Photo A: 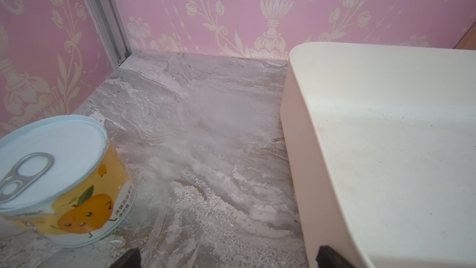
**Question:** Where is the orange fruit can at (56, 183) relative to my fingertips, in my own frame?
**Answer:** Left by 10.4 cm; up by 2.3 cm; forward by 2.7 cm.

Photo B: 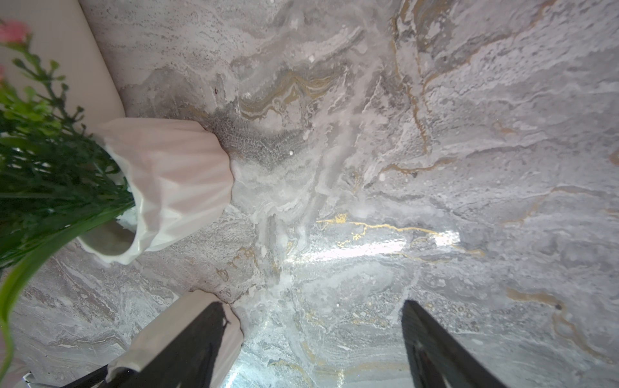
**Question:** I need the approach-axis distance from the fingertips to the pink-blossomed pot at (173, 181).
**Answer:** 6.3 cm.

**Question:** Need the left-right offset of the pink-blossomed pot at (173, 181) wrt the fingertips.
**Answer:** Left by 8.8 cm.

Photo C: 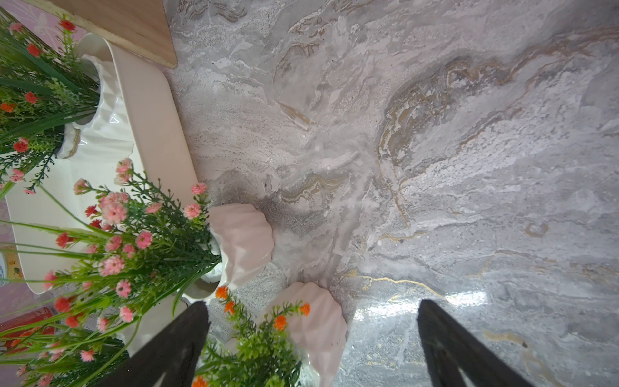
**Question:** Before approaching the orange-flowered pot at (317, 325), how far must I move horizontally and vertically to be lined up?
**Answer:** Right by 0.6 cm; down by 10.3 cm.

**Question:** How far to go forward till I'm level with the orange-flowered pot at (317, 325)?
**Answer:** 6.3 cm.

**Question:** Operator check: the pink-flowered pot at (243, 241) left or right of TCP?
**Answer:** Left.

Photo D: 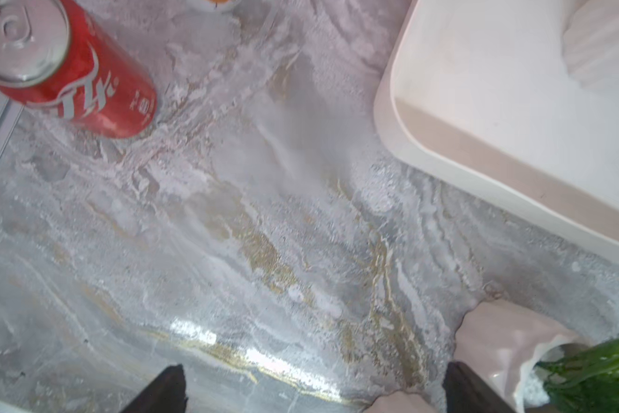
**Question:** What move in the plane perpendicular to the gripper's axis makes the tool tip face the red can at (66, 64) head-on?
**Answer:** Left by 13.6 cm; up by 7.2 cm.

